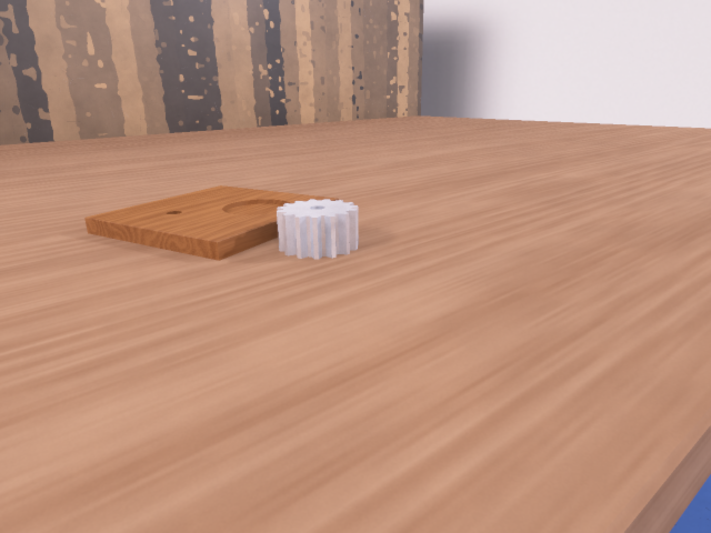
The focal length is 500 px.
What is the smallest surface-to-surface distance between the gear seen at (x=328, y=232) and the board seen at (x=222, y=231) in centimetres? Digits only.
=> 1.0
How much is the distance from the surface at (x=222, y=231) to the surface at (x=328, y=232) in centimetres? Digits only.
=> 5.9
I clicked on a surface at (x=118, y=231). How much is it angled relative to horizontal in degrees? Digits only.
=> 90
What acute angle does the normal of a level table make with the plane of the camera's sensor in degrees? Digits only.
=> 20
